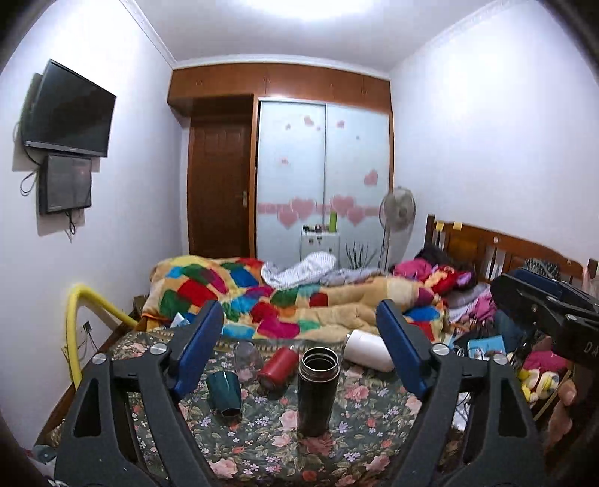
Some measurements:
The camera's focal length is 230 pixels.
1. is the surface at (177, 254) more distant from the lens than the surface at (422, 221)
(Y/N)
Y.
2. is the surface at (221, 289) more distant from the lens than the surface at (380, 149)
(Y/N)
N.
3. is the surface at (458, 342) more distant from the lens than the surface at (307, 162)
(Y/N)
N.
4. how far away is the surface at (237, 138) from the camera in this shot
In m, please. A rough figure will do.
2.7 meters.
